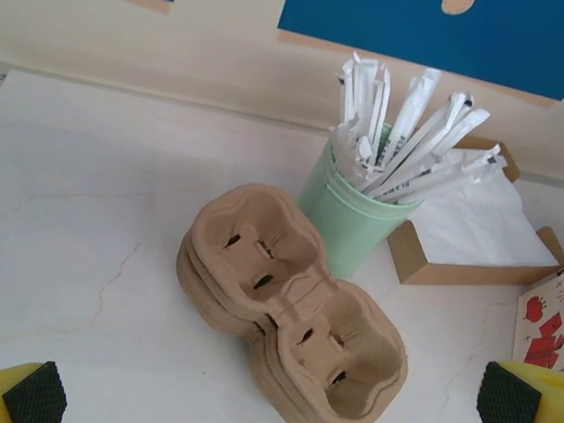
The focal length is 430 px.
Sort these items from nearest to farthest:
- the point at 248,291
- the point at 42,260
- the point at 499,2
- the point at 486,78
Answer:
the point at 248,291 < the point at 42,260 < the point at 499,2 < the point at 486,78

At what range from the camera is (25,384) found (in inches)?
3.09

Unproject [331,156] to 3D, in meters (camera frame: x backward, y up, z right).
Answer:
(-0.380, 0.049, 0.044)

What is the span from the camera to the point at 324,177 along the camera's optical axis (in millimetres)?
392

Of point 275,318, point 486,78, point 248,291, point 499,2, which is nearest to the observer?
point 275,318

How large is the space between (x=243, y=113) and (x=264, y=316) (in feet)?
1.194

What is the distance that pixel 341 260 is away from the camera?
44.9cm

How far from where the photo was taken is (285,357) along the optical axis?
0.310m

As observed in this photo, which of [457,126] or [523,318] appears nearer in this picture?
[457,126]

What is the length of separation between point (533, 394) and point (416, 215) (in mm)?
461

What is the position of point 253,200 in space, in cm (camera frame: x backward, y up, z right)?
(-38.4, 1.0, -2.6)

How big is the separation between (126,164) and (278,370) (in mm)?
312

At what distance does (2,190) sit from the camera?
43.5 centimetres

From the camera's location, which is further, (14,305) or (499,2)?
(499,2)

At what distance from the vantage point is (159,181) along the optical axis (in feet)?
1.643

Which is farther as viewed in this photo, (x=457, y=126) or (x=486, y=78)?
(x=486, y=78)

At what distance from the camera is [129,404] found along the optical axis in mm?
361

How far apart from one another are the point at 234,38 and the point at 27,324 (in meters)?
0.392

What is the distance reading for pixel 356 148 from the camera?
316 millimetres

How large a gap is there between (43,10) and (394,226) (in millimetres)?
468

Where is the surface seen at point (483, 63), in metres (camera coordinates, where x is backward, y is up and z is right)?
(-0.564, 0.191, 0.259)

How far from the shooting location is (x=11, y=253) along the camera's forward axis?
40.2 cm

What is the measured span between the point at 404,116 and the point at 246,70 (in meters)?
0.242
